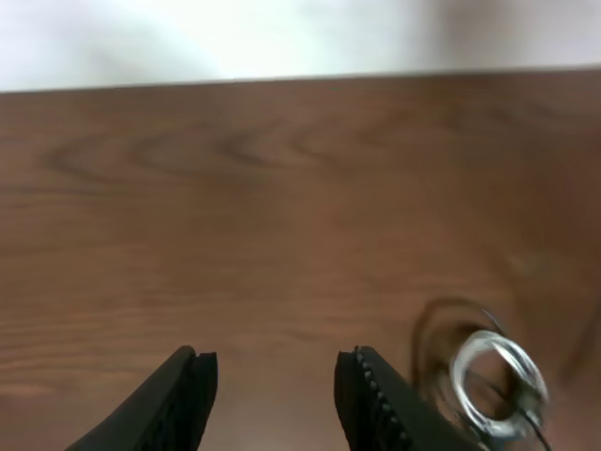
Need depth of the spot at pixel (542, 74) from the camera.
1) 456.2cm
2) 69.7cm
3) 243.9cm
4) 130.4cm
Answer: 2)
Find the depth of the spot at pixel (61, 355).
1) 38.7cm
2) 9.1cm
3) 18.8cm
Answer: 1)
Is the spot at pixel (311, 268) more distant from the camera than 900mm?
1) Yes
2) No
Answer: 2)
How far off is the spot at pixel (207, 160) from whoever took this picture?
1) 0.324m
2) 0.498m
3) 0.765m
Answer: 2)
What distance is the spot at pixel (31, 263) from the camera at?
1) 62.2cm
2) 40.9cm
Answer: 2)
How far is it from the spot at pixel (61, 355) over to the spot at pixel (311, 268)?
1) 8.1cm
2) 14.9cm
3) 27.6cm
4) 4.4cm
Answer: 3)
